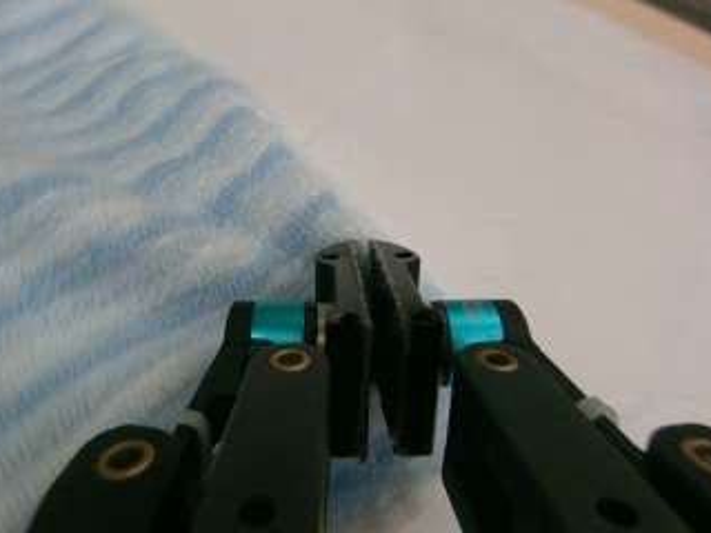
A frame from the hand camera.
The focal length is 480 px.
* **towel (x, y):** (9,223)
* **the spot at (189,152) camera depth:** 15.9 cm
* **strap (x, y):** Can't see any strap
* **3D dist the spot at (625,223) to the spot at (438,180):** 6.9 cm
